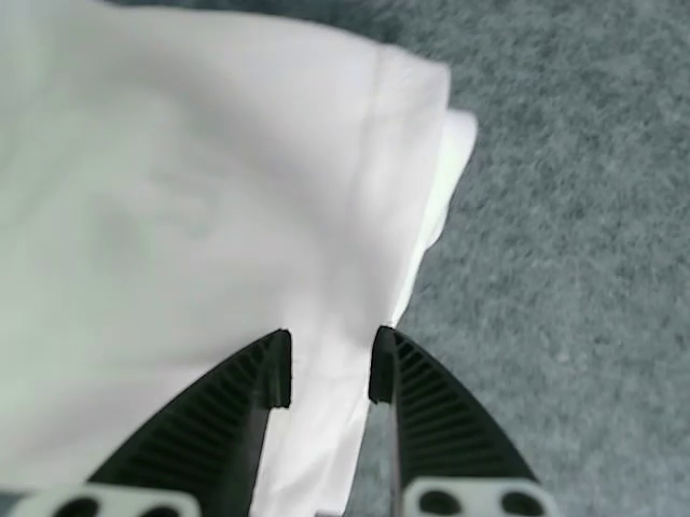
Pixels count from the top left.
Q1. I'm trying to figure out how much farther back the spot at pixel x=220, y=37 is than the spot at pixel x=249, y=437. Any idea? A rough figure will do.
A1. 3 centimeters

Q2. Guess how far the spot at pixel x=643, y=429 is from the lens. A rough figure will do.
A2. 17 centimeters

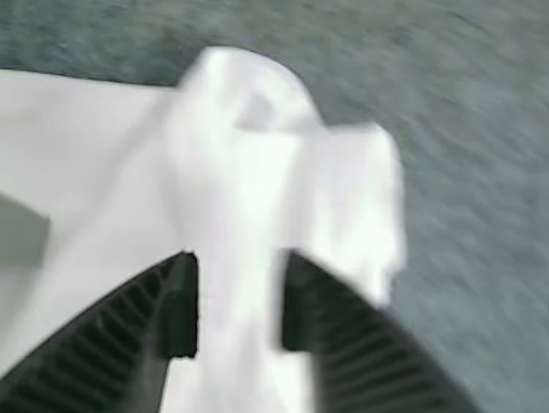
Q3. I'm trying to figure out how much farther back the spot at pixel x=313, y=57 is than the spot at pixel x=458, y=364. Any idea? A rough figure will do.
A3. 3 centimeters

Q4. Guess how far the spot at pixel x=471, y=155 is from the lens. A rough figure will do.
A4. 24 centimeters

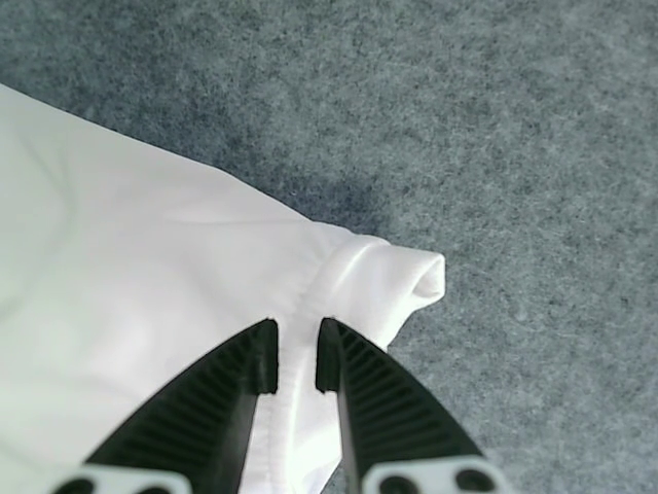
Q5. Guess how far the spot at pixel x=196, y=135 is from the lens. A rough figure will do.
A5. 17 centimeters

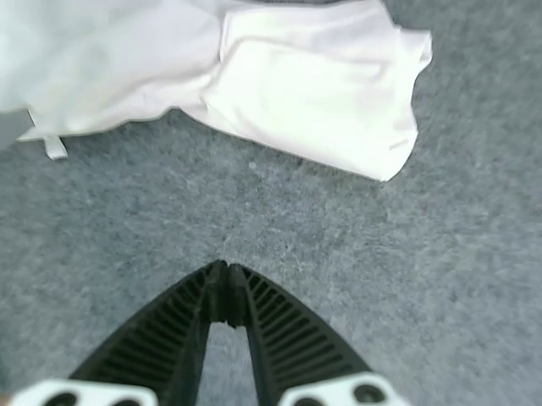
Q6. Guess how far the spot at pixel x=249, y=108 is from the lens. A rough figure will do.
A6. 27 centimeters

